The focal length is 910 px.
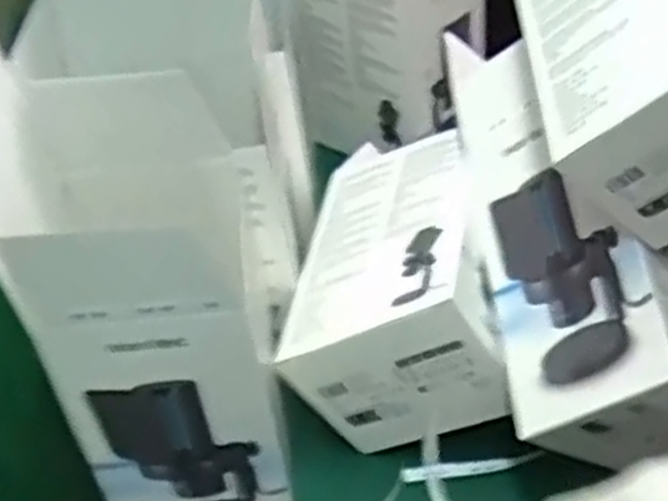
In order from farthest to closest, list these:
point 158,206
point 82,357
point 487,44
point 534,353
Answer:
point 487,44 → point 158,206 → point 534,353 → point 82,357

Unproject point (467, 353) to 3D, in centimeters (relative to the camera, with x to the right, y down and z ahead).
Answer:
(9.1, 7.0, 60.8)

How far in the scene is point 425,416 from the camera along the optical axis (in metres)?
0.661

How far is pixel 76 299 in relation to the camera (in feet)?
1.639

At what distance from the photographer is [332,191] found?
2.646 ft

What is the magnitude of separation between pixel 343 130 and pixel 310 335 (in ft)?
1.263

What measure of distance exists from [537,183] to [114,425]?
31.9 cm

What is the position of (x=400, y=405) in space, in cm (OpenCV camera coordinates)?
(4.9, 11.3, 65.5)

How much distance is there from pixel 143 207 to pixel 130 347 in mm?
149

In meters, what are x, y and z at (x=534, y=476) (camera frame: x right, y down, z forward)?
(0.152, 0.173, 0.673)

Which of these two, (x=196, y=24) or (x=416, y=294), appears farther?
(x=196, y=24)

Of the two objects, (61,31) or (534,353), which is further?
(61,31)

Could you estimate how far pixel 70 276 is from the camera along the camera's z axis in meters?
0.487

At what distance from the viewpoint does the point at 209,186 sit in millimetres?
645

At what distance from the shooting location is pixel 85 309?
50.6cm

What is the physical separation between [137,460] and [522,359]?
0.256 meters

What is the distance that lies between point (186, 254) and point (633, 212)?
264 millimetres

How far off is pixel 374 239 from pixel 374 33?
26.5 centimetres

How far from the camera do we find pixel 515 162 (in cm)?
65.0

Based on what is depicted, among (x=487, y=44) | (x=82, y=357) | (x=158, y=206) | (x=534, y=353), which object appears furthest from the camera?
(x=487, y=44)

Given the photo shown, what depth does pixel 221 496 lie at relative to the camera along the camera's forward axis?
0.630 metres

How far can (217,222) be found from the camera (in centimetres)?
66.2
